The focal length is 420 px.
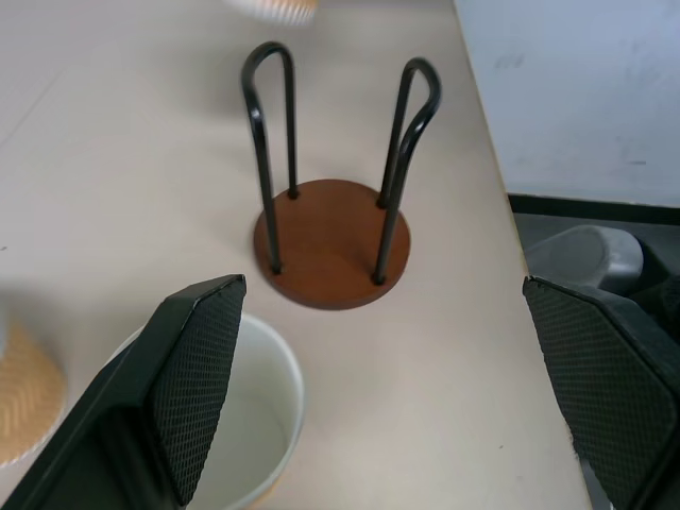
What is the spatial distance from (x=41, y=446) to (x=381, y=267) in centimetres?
20.2

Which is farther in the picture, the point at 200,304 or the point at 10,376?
the point at 10,376

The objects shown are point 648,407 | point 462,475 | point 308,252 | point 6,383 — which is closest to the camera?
point 648,407

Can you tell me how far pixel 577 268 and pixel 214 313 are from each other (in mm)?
435

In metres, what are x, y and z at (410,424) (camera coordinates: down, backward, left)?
(0.090, -0.225, -0.038)

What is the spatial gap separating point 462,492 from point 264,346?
0.423 ft

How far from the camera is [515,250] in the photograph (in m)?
0.29

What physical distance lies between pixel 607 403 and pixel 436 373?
17.5cm

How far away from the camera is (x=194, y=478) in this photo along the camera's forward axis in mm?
72

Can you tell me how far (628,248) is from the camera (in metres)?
0.41

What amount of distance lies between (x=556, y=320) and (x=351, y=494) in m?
0.16

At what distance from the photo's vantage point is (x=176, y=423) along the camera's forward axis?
2.59 inches

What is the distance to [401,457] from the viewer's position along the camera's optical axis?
216mm

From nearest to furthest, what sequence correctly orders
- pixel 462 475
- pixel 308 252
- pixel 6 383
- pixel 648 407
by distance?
pixel 648 407
pixel 6 383
pixel 462 475
pixel 308 252

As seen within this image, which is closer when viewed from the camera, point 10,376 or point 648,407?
point 648,407

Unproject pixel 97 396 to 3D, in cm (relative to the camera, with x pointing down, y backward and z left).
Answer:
(2.0, -5.9, 3.5)

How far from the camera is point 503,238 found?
29.6cm

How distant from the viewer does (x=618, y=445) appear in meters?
0.07

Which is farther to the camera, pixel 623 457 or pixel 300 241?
pixel 300 241

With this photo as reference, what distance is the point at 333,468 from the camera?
0.692 ft

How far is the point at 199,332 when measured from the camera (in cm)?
7.5

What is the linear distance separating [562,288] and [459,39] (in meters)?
0.43

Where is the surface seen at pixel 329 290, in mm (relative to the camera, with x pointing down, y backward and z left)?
(20, -259, 7)
